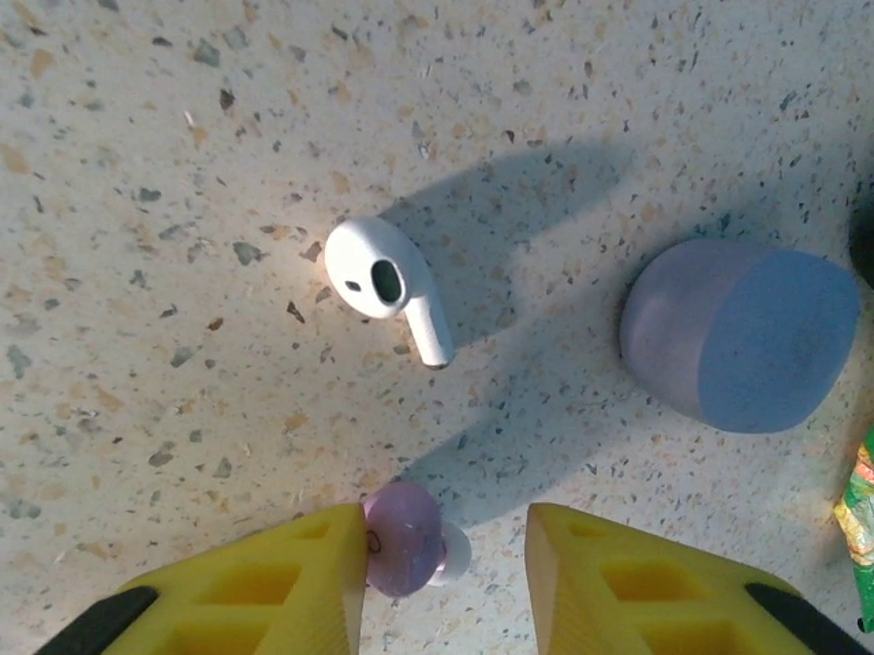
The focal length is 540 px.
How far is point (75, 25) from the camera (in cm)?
6.3
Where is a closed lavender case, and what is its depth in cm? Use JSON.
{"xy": [738, 336], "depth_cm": 10.2}
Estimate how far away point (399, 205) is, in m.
0.088
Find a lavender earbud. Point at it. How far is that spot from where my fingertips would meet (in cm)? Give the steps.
Where the fingertips would meet: at (446, 531), depth ≈ 9.3 cm
Lavender earbud: at (404, 536), depth ≈ 8.7 cm
Forward = object depth - fingertip depth = 8.7 - 9.3 = -0.6 cm
Right of the fingertips ≈ -0.7 cm
Down from the fingertips ≈ -0.1 cm
Straight-line distance = sqrt(forward^2 + right^2 + down^2) = sqrt((-0.6)^2 + (-0.7)^2 + (-0.1)^2) = 0.9 cm
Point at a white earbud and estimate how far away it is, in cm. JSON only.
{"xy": [387, 283], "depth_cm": 7.5}
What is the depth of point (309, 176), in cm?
8.0
